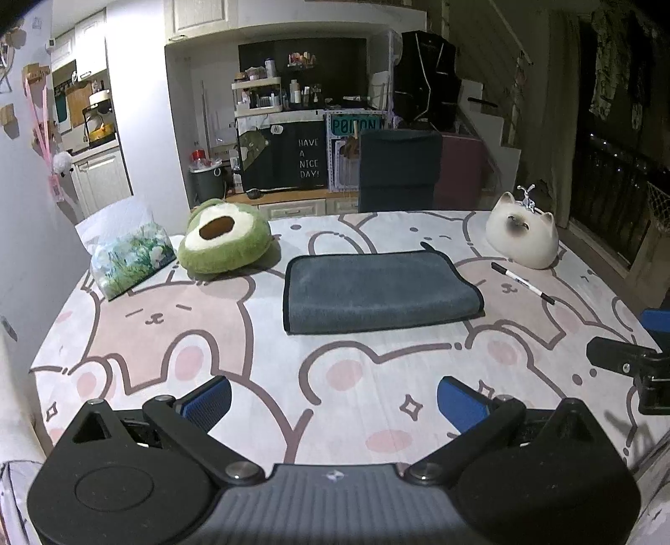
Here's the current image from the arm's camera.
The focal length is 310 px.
Find the depth of the point at (544, 327).
(1) 16.7 inches
(2) 34.5 inches
(1) 16.7 inches

Which sits further from the lens, the point at (191, 294) or the point at (366, 175)?
(1) the point at (366, 175)
(2) the point at (191, 294)
(1) the point at (366, 175)

Report the depth value at the point at (402, 134).
(1) 22.6 inches
(2) 45.0 inches
(2) 45.0 inches

Need depth of the point at (547, 372) from the camera.
(1) 7.5 inches
(2) 14.2 inches
(2) 14.2 inches

Which has more distance from the camera: the point at (403, 107) or the point at (547, 120)?
(1) the point at (547, 120)
(2) the point at (403, 107)
(1) the point at (547, 120)

How far would I have to move to get from the point at (366, 175) to the point at (402, 134) in a straight line?
(1) 32.2 inches
(2) 9.6 inches
(3) 17.6 inches
(2) 9.6 inches

Calculate the distance from the point at (544, 327) to the point at (403, 107).
(1) 72.5 inches
(2) 8.1 inches
(3) 16.8 inches
(4) 34.9 inches
(1) 72.5 inches

